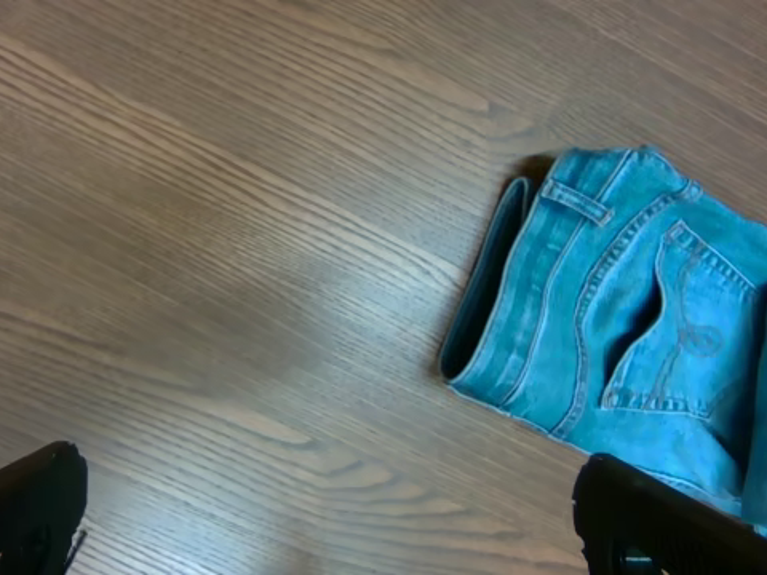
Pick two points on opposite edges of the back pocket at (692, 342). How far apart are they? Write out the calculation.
Physical size ~ 12.0 cm
Opposite edges: (666, 411), (724, 259)
Apparent size = sqrt((724 - 666)**2 + (411 - 259)**2) = 163 px
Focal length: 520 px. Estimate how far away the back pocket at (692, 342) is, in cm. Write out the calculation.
Distance = focal length * physical size / apparent size = 520 * 12.0 / 163 = 38.3 cm
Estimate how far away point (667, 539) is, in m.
0.071
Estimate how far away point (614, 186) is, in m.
0.348
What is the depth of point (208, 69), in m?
0.369
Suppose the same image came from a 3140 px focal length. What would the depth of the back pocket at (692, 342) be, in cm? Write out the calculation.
Distance = focal length * physical size / apparent size = 3140 * 12.0 / 163 = 231.2 cm
